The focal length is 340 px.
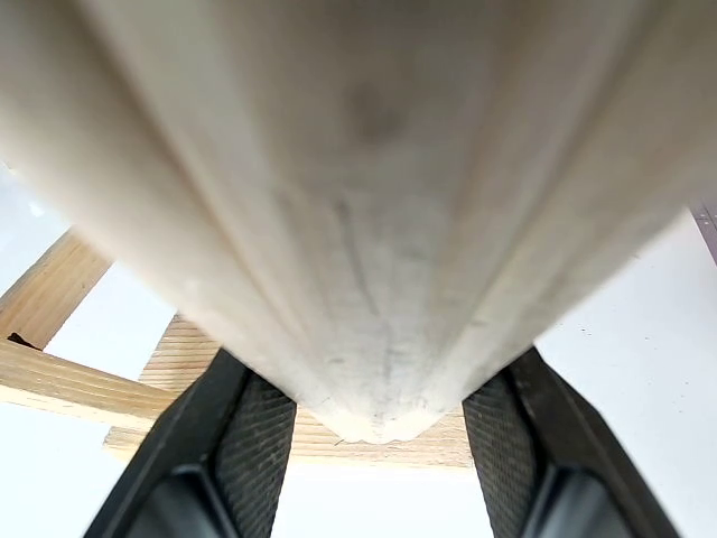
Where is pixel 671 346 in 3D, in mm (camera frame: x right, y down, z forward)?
(211, 39, 235)

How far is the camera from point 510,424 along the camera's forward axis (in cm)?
6.2

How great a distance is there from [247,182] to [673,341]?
30.7 centimetres

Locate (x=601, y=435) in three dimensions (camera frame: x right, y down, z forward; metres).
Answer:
(0.038, 0.024, 0.055)

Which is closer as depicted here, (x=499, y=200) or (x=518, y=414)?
(x=499, y=200)

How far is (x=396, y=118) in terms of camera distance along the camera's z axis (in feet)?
0.106

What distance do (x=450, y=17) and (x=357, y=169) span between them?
0.015 meters

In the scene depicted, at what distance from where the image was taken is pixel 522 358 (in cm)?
6.6

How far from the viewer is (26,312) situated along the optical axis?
13.3cm

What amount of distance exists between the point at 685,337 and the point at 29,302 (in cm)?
37.4

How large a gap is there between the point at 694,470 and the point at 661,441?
20 mm

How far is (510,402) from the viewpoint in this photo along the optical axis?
0.201ft

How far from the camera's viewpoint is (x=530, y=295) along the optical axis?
2.01 inches

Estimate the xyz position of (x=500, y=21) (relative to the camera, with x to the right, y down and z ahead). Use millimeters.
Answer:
(11, -22, 28)

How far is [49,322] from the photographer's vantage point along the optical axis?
0.140 metres

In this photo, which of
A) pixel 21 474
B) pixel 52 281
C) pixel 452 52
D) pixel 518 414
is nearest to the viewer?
pixel 452 52

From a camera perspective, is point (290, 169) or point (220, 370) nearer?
point (290, 169)

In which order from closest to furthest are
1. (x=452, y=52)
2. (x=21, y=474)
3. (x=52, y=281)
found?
(x=452, y=52)
(x=52, y=281)
(x=21, y=474)

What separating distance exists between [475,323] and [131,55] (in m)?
0.053

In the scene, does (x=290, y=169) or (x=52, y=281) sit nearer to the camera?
(x=290, y=169)

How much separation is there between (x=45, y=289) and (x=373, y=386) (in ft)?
0.515

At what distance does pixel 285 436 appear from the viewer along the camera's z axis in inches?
3.05

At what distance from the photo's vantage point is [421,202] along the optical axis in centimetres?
3.8
